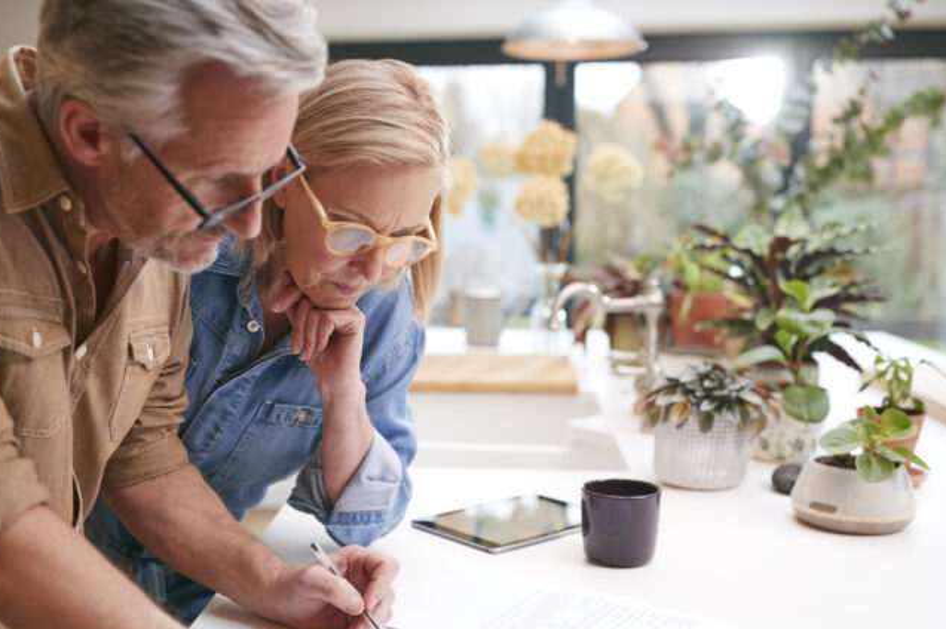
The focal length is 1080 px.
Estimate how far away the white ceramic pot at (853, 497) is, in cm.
156.1
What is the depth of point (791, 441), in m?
1.950
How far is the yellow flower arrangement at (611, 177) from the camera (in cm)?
376.6
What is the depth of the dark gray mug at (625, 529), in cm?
141.4
